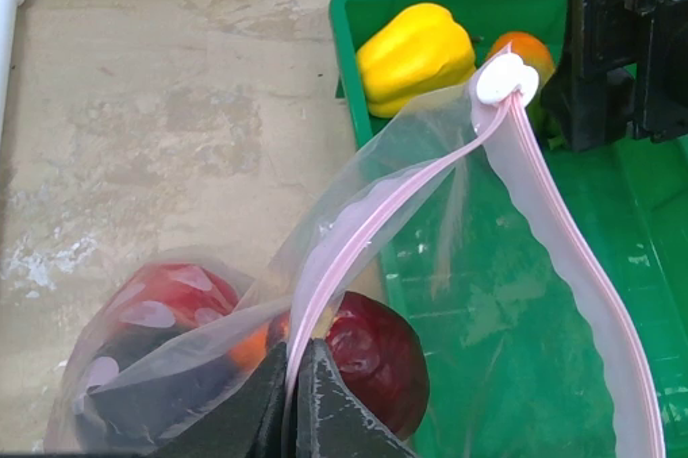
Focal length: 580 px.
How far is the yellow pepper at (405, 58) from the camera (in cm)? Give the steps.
True size ~ 8.0 cm
Edge pixels: (363, 79), (464, 31)
Size in pixels = sqrt((464 - 363)**2 + (79 - 31)**2) = 112 px
Depth = focal length * true size / size in pixels = 580 * 8.0 / 112 = 41.4 cm
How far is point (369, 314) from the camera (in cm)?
26.3
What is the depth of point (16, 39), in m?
0.457
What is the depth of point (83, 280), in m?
0.395
